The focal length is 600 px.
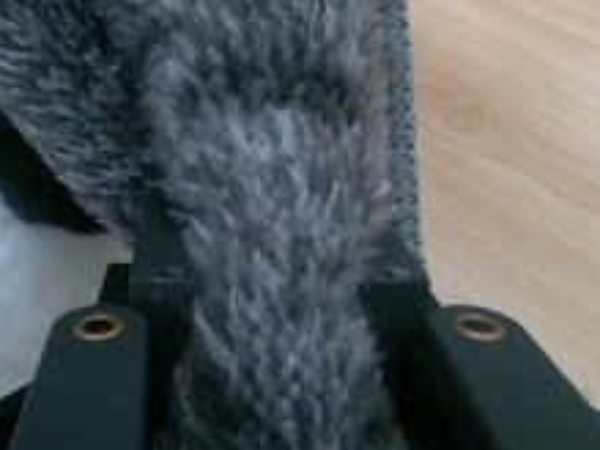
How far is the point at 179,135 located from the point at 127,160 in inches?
0.54

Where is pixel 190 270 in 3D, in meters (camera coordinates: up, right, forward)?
(-0.006, -0.015, 0.081)

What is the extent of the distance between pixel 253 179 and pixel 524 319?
5.51 inches

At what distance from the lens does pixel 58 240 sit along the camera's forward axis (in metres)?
0.124

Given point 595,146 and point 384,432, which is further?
point 595,146

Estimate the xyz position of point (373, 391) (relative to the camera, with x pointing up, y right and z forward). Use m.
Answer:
(-0.021, 0.009, 0.078)

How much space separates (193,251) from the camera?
82 mm

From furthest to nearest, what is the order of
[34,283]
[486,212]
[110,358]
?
[486,212] → [34,283] → [110,358]

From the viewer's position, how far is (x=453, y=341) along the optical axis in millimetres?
74

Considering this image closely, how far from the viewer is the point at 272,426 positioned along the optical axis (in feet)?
0.237

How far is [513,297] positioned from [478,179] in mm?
42

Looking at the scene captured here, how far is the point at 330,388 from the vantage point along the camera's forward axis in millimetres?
75

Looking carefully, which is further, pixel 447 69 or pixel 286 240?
pixel 447 69

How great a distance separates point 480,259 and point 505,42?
92 mm

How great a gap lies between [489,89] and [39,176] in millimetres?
174

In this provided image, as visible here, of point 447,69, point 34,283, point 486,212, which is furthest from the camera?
point 447,69

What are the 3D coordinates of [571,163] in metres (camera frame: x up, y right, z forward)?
(0.021, 0.090, 0.218)

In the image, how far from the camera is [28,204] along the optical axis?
118 millimetres

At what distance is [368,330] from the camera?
81 millimetres

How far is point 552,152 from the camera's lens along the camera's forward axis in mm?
220

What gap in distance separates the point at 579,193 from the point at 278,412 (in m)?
0.172

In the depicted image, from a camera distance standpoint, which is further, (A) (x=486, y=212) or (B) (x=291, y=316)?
(A) (x=486, y=212)

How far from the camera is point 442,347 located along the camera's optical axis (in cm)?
7.4
